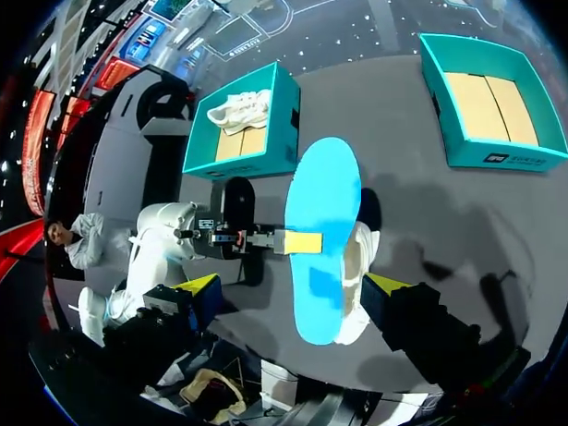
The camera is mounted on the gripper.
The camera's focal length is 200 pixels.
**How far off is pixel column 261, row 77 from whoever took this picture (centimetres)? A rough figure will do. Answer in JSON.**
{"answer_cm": 49}

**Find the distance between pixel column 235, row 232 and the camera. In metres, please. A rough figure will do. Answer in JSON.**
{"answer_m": 0.23}

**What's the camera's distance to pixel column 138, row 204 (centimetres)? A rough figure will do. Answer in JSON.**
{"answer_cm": 199}

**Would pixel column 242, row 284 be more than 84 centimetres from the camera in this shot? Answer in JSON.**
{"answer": false}

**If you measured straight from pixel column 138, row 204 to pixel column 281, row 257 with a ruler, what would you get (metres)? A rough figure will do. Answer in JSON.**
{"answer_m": 2.35}

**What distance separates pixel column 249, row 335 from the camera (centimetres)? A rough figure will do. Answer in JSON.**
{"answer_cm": 57}

